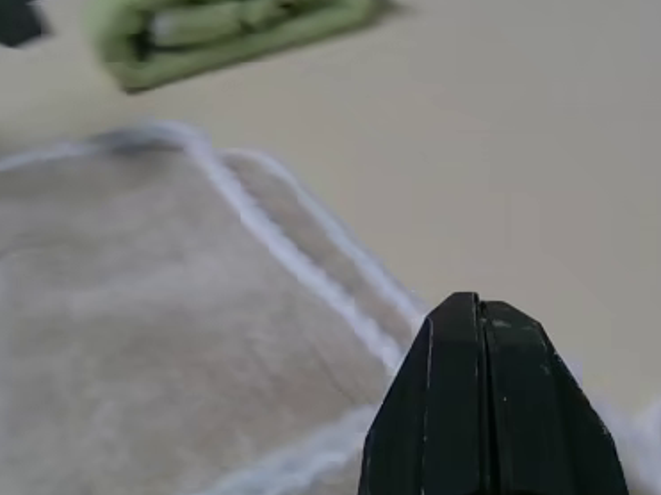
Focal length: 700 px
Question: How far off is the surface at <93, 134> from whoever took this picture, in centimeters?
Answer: 39.2 cm

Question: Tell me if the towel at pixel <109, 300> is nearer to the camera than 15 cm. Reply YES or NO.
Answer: NO

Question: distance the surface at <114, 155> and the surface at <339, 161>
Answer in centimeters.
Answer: 12.0 cm

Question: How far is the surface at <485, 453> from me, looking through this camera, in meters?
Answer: 0.085 m

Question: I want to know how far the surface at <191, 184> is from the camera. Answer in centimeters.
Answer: 32.7 cm

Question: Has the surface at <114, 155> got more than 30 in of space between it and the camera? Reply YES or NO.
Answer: NO

